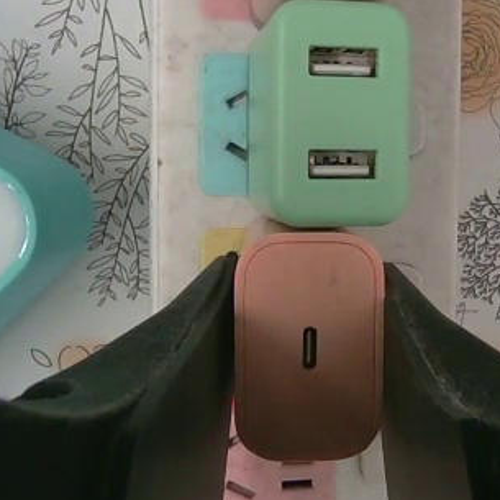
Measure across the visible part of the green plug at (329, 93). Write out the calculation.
Physical size: about 3.9 cm
Edges: (329, 0), (329, 227)
Apparent size = 227 - 0 = 227 px
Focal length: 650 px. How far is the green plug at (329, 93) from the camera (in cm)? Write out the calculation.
Depth = focal length * physical size / apparent size = 650 * 3.9 / 227 = 11.2 cm
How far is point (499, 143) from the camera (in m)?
0.20
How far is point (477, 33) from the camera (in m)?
0.20
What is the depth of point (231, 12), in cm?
15.3
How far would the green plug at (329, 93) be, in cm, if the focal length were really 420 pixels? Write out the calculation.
Depth = focal length * physical size / apparent size = 420 * 3.9 / 227 = 7.2 cm
